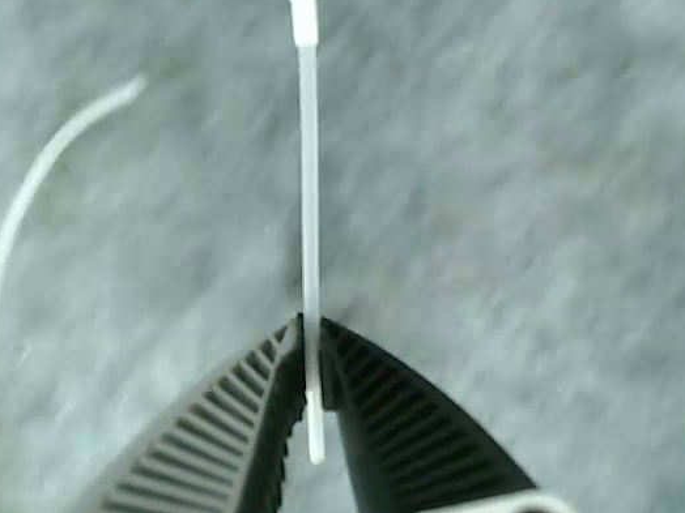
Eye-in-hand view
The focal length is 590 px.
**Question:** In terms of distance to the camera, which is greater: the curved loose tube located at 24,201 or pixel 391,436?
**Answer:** The curved loose tube located at 24,201

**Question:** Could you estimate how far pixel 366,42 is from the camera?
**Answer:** 13.8 centimetres

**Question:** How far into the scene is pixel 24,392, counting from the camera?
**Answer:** 16.4 centimetres

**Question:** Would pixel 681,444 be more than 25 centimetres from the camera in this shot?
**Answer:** No

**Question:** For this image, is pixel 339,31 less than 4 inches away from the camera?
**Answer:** No

